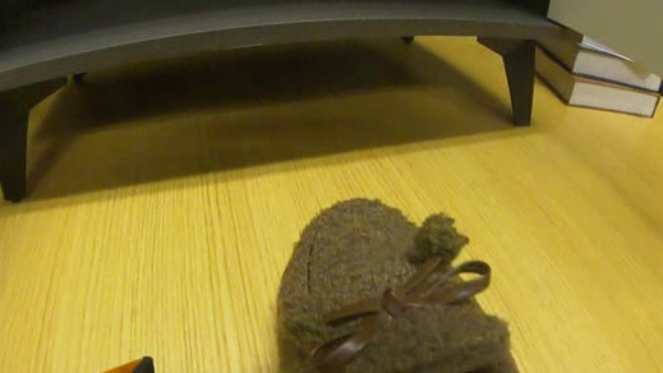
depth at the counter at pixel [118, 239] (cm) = 24
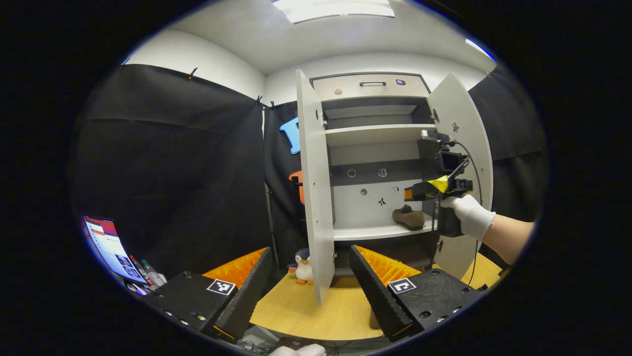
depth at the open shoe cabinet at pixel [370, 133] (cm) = 62
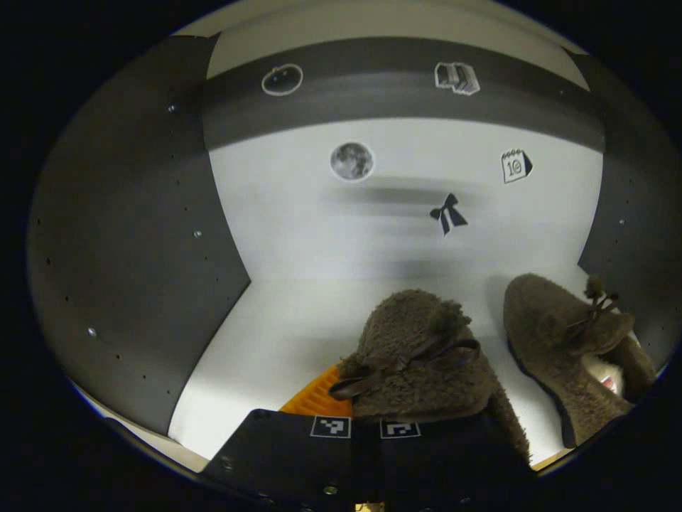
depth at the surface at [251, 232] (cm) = 25
